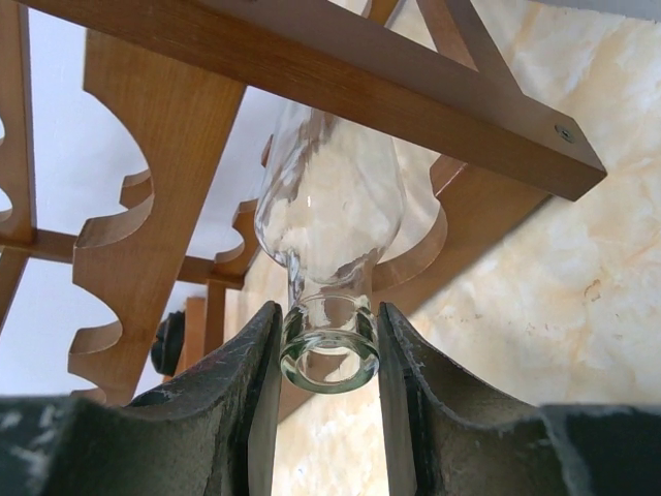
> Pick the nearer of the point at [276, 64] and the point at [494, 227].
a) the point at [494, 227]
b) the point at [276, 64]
b)
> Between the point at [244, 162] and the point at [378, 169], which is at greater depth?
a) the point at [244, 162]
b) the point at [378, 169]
a)
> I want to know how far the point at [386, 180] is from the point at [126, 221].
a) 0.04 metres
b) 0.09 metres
b)
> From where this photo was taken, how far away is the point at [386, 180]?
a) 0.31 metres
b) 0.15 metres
b)
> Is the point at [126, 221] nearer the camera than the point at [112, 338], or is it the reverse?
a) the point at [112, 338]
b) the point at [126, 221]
b)
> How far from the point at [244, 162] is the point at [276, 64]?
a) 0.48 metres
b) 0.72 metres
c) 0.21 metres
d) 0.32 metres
a)
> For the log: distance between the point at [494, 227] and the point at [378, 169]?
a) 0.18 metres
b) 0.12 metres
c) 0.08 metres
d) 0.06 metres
d)
